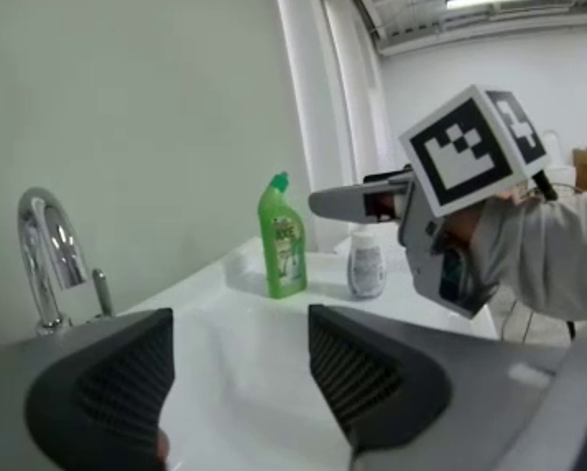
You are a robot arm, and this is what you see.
the surface at column 254, row 173 distance to camera (centimeters)	86.0
the small white bottle located at column 365, row 264 vs the surface at column 336, row 88 nearer	small white bottle located at column 365, row 264
the surface at column 22, row 61 depth (centimeters)	20.4
the surface at column 402, row 23 vs the surface at column 18, row 139 closest	surface at column 18, row 139
spatial distance the small white bottle located at column 365, row 264 to the surface at column 22, row 61 (centimeters)	70.9
camera range to the surface at column 33, row 66 (centimeters)	22.5
the surface at column 402, row 23 ↔ the surface at column 33, row 66 distance (centimeters)	443.1
